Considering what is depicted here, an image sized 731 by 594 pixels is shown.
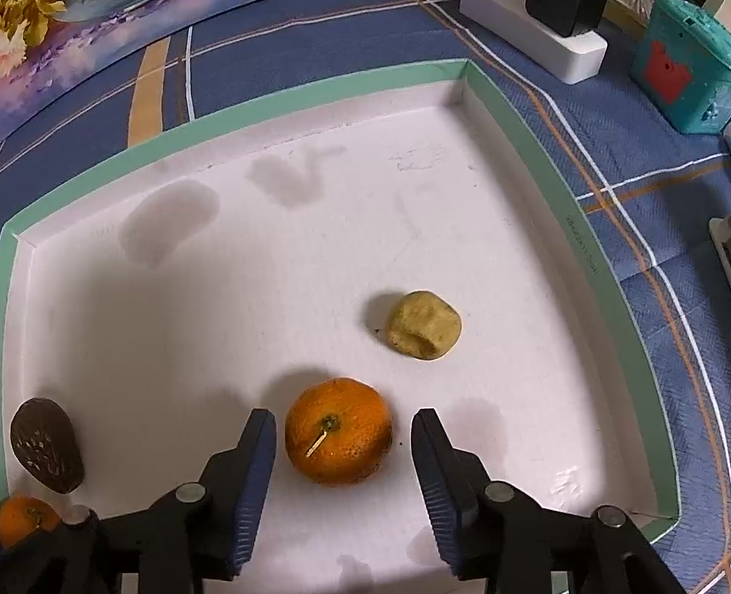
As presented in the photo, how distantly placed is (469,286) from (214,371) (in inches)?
4.28

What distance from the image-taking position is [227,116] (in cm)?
16.9

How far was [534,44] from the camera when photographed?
0.686 feet

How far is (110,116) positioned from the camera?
218 mm

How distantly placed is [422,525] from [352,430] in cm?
5.0

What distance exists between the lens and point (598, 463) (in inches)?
4.88

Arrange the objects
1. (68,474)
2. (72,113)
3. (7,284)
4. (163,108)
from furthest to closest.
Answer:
(72,113)
(163,108)
(7,284)
(68,474)

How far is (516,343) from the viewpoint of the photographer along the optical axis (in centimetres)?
14.4

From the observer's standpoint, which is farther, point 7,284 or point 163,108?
point 163,108

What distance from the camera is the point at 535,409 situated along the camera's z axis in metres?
0.134

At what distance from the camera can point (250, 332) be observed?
0.501 feet

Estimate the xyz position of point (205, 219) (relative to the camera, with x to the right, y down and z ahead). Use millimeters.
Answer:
(-77, -39, 176)

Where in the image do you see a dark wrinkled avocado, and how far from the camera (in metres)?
(46, 444), 0.112 metres

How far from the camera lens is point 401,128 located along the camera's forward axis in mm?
189

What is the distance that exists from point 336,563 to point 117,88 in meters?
0.351

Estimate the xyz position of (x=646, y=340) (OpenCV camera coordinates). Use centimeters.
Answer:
(12.7, 1.7, 14.2)

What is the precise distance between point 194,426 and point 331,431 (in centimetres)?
6.6

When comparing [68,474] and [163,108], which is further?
[163,108]
